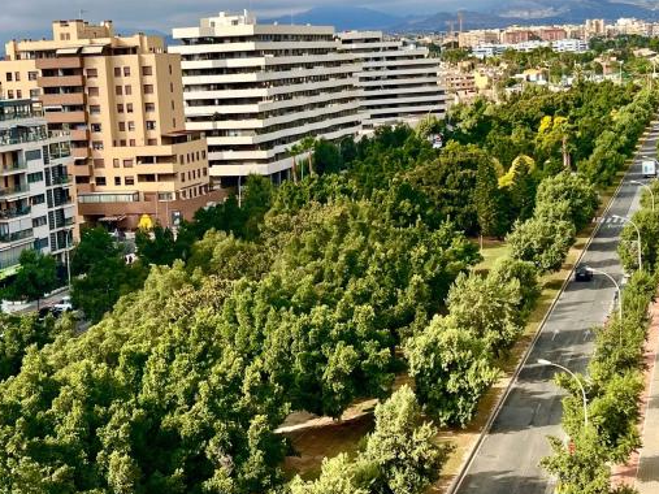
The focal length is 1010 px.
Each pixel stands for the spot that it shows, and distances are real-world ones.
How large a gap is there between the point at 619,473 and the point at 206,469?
15437 mm

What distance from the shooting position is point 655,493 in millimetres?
36024

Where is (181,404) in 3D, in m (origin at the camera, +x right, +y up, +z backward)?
(-5.03, -5.36, -34.25)

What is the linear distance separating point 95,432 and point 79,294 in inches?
1059

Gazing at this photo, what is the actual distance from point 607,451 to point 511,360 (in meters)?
18.0

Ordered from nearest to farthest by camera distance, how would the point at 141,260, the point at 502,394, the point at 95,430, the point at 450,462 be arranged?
the point at 95,430
the point at 450,462
the point at 502,394
the point at 141,260

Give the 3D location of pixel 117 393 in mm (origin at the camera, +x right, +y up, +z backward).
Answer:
(-7316, -5050, -34816)

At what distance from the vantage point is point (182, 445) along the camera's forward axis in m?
33.1

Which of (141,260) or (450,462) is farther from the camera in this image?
(141,260)

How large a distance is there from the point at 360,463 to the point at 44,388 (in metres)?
11.3

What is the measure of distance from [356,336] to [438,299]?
1366cm

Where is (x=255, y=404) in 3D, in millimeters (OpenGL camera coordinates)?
(-2551, -5433, -34805)

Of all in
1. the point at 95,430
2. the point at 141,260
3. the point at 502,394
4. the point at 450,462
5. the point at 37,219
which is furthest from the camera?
the point at 37,219

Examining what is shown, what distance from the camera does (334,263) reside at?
54.2 metres

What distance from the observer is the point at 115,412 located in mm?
32516

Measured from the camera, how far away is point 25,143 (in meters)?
73.8

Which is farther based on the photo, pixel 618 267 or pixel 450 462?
pixel 618 267

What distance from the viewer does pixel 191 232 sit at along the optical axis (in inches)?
2628

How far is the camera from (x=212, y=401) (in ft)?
112

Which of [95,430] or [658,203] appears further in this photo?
[658,203]

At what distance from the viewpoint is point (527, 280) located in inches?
2131

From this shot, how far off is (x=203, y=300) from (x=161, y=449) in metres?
14.8

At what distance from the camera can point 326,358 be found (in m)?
40.5
